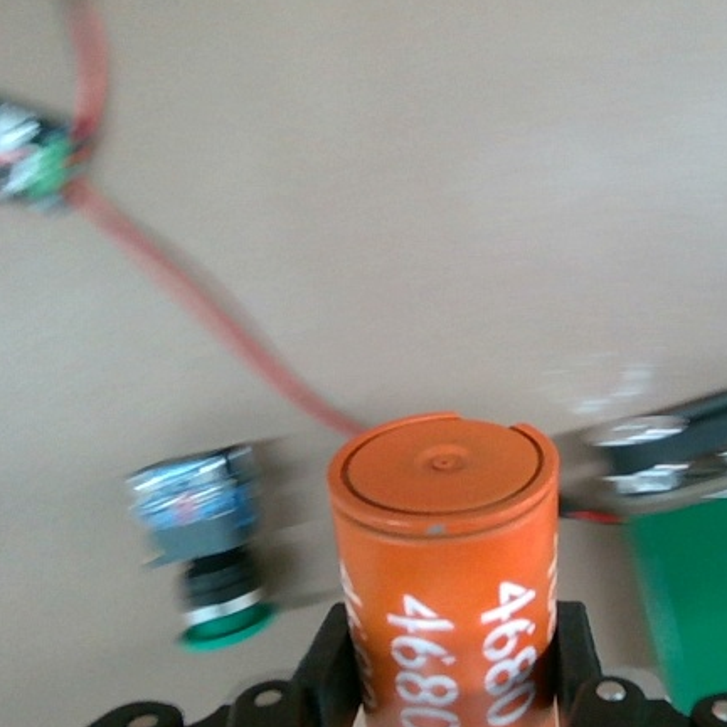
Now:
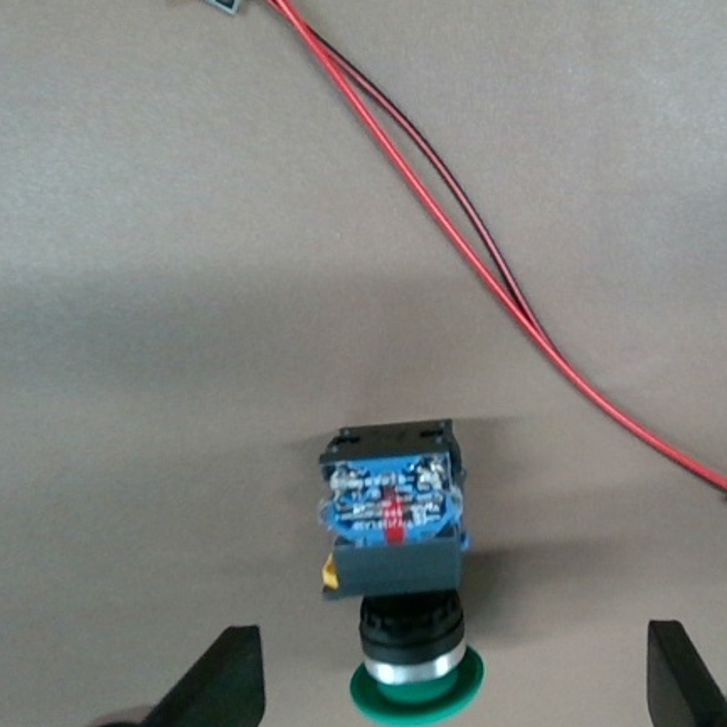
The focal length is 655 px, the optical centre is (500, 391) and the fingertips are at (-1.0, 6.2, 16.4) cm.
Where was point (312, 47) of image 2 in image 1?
[120, 240]
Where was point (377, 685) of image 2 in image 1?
[198, 626]
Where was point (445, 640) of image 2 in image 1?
[236, 586]
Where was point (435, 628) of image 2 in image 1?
[227, 578]
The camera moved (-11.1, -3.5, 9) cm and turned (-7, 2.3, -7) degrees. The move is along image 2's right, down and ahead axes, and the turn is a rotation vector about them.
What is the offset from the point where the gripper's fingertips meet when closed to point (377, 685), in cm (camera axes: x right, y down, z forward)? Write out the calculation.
Match in image 1: (198, 626)
Lens distortion: small
With the camera's turn undone = (198, 626) rotated by (7, -2.3, 7) degrees = (154, 504)
Shift in x = 154 - 377 = -223 px
Pixels from centre = 154 - 500 = -346 px
Depth = (focal length * move right - pixels from centre * move ahead) / shift = (655 * (-11.1) - (-346) * 9) / (-223) = (-7270.5 - (-3114)) / (-223) = -4156.5 / (-223) = 18.6 cm
Right of the camera = (x - centre x) * depth / focal length = (377 - 500) * 18.6 / 655 = -3.5 cm
Down from the camera = (y - centre y) * depth / focal length = (685 - 391) * 18.6 / 655 = 8.3 cm
Offset = (right, down, depth) - fingertips = (-3.5, 8.3, 18.6) - (-1.0, 6.2, 16.4) = (-2.5, 2.1, 2.2) cm
Between the fingers? no
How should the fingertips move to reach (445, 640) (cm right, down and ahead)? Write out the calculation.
Match in image 1: (236, 586)
Lens distortion: small
With the camera's turn undone = (236, 586) rotated by (7, -2.3, 7) degrees = (195, 470)
Shift in x = 195 - 445 = -250 px
Pixels from centre = 195 - 500 = -305 px
Depth = (focal length * move right - pixels from centre * move ahead) / shift = (655 * (-11.1) - (-305) * 9) / (-250) = (-7270.5 - (-2745)) / (-250) = -4525.5 / (-250) = 18.1 cm
Right of the camera = (x - centre x) * depth / focal length = (445 - 500) * 18.1 / 655 = -1.5 cm
Down from the camera = (y - centre y) * depth / focal length = (640 - 391) * 18.1 / 655 = 6.9 cm
Offset = (right, down, depth) - fingertips = (-1.5, 6.9, 18.1) - (-1.0, 6.2, 16.4) = (-0.5, 0.7, 1.7) cm
Between the fingers? no
